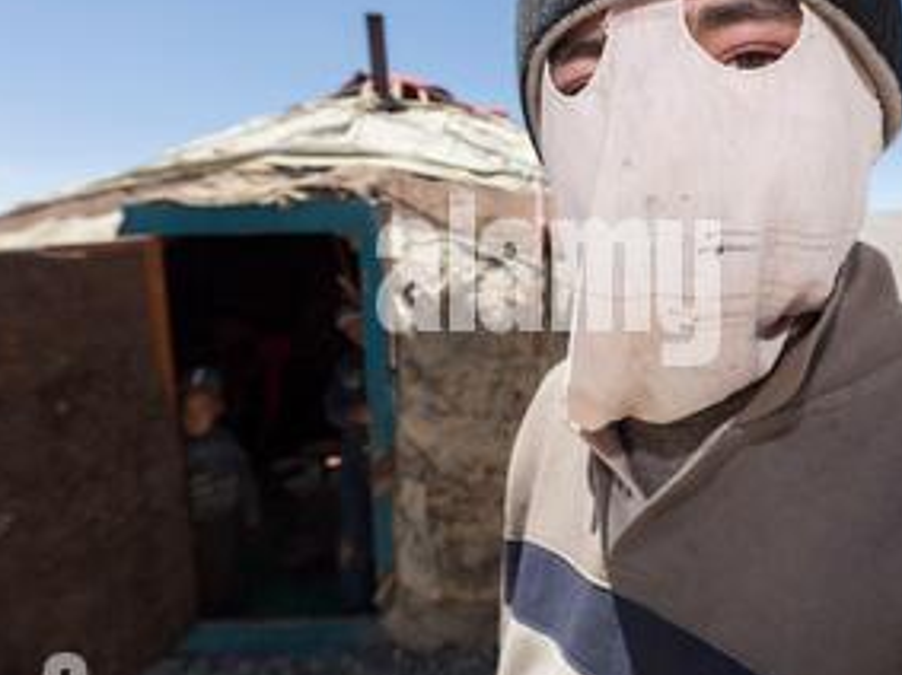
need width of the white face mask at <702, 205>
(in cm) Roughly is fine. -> About 19 cm.
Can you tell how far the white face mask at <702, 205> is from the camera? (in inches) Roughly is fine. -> Approximately 19 in.
